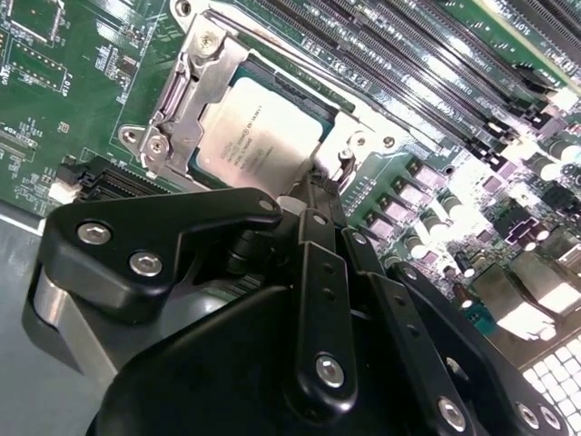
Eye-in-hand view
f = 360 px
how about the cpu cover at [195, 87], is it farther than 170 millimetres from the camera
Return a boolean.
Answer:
false
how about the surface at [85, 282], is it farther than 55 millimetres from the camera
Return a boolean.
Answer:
true
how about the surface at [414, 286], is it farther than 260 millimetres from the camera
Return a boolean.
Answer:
false
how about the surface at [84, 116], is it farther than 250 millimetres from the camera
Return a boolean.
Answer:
false
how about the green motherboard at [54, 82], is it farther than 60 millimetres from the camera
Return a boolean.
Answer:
true
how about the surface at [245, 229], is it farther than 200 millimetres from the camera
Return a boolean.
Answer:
false
